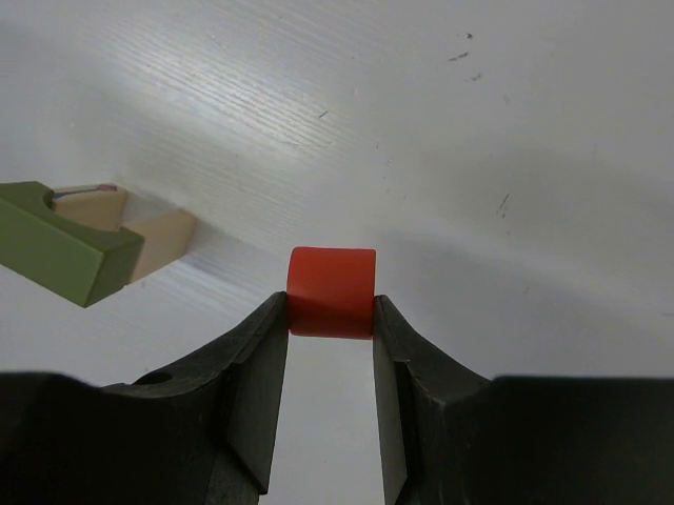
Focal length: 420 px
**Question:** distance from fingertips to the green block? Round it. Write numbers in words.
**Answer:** eleven centimetres

